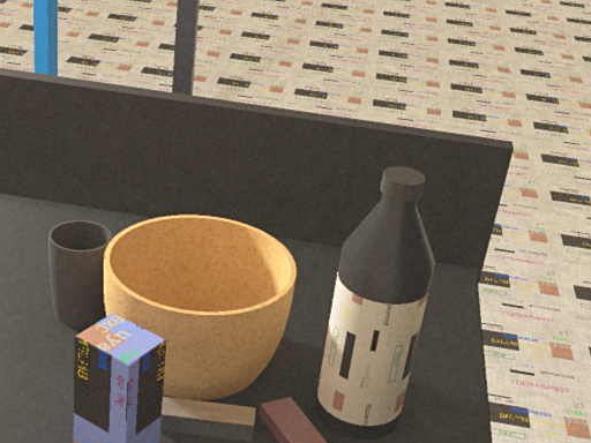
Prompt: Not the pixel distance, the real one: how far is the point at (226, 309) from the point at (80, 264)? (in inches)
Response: 5.8

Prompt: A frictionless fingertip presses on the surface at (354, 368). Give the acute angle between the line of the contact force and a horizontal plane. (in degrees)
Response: 0

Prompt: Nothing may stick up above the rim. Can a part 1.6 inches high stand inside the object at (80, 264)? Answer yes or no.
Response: yes

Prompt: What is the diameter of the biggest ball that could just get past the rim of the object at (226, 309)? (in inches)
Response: 6.0

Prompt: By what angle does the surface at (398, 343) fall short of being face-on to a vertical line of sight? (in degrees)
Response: 90

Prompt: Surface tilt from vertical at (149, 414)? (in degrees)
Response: 0

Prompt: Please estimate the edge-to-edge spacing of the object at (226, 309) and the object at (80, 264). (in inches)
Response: 0.5

